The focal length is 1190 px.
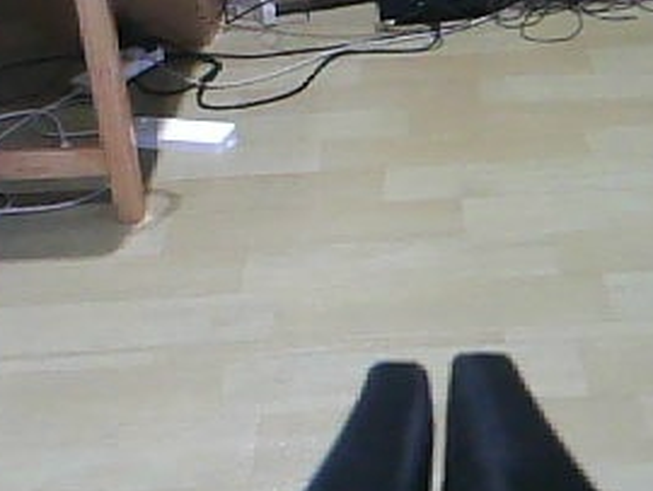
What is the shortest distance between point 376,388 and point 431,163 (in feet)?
6.63

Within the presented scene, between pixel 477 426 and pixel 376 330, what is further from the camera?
pixel 376 330

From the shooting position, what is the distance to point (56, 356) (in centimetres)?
172.6

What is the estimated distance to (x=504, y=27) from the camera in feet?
8.64

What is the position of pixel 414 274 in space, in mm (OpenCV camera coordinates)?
(134, 44, 1819)

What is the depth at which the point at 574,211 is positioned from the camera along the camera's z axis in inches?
76.08

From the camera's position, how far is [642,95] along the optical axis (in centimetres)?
228.2

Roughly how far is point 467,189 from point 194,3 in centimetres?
91.0

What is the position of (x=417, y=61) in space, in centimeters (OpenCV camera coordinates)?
(19.1, -38.9, 250.9)

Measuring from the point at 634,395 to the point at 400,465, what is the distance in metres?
1.50

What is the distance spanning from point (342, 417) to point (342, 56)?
1.19 metres

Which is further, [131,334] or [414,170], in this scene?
[414,170]

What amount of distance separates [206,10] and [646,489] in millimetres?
1638

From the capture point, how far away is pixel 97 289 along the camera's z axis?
73.45 inches

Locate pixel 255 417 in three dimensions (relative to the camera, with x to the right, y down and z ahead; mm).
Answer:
(-89, 218, 1575)

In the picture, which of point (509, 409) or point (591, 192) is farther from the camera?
point (591, 192)

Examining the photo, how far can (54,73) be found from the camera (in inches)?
101.91

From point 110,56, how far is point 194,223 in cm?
31.0

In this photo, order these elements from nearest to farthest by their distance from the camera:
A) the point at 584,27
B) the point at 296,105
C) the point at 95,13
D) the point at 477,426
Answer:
the point at 477,426 < the point at 95,13 < the point at 296,105 < the point at 584,27

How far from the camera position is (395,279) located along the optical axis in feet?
5.94

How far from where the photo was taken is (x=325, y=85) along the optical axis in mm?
2433

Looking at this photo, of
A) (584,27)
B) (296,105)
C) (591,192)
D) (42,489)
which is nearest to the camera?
(42,489)

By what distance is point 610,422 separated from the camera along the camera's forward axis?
149.6 centimetres
